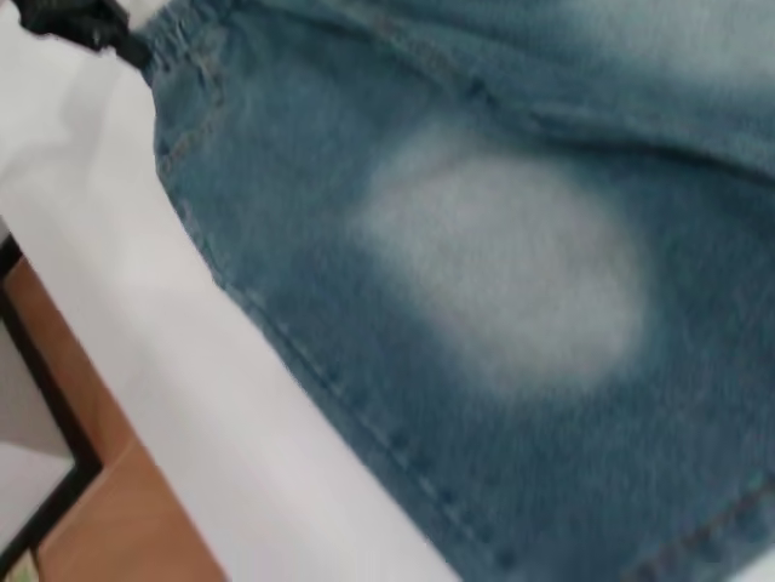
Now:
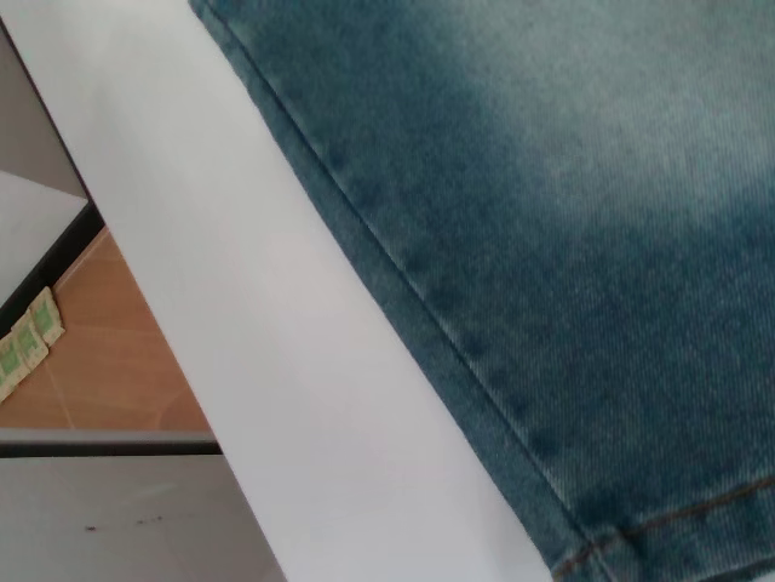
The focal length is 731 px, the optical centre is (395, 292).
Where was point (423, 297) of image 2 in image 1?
[405, 467]
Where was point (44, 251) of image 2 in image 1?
[26, 518]
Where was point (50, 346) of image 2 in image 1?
out of view
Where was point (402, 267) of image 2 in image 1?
[389, 446]
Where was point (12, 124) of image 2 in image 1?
[4, 396]
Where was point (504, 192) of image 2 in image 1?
[455, 385]
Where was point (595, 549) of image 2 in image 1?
out of view
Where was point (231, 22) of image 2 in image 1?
[248, 291]
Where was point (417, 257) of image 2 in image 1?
[398, 438]
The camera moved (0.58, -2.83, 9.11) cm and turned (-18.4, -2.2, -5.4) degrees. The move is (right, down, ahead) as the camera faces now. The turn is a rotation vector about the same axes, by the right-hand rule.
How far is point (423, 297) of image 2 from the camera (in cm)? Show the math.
In image 1: (405, 467)
Lens distortion: small
Without the rotation = (405, 467) rotated by (18.4, 2.2, 5.4) degrees = (428, 231)
Disparity in y = 231 − 297 = -66 px
Pixels from centre = 231 − 292 = -61 px
Depth = (focal length × move down − pixels from centre × move ahead) ÷ disparity = (731 × (-2.83) − (-61) × 9.11) ÷ (-66) = (-2068.73 − (-555.71)) ÷ (-66) = -1513.02 ÷ (-66) = 22.9 cm
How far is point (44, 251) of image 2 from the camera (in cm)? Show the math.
In image 1: (26, 518)
Lens distortion: small
Without the rotation = (26, 518) rotated by (18.4, 2.2, 5.4) degrees = (66, 243)
Disparity in x = 66 − 44 = 22 px
Pixels from centre = 66 − 395 = -329 px
Depth = (focal length × move right − pixels from centre × move ahead) ÷ disparity = (731 × 0.58 − (-329) × 9.11) ÷ 22 = (423.98 − (-2997.19)) ÷ 22 = 3421.17 ÷ 22 = 155.5 cm
